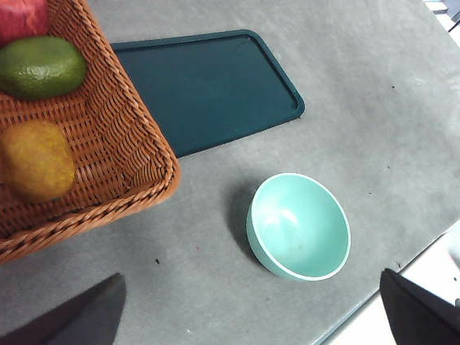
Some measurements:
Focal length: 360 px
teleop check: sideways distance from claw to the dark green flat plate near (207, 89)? Left: 0.062 m.
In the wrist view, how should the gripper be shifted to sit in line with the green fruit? Left: 0.193 m / up: 0.062 m.
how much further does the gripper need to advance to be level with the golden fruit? 0.176 m.
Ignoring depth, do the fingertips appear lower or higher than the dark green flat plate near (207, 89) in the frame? Lower.
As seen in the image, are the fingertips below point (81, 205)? Yes.
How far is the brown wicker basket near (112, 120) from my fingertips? 0.298 m.
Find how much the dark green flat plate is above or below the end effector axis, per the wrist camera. Up: 0.031 m.
